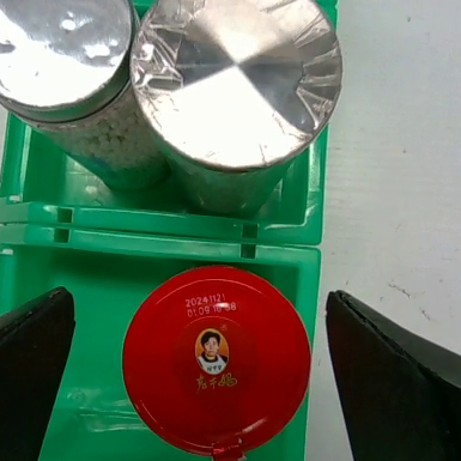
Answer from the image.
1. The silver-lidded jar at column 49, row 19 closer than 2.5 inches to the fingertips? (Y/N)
N
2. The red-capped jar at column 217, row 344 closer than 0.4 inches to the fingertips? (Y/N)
N
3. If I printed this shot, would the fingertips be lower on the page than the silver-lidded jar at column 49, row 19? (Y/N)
Y
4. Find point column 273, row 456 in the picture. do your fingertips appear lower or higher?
higher
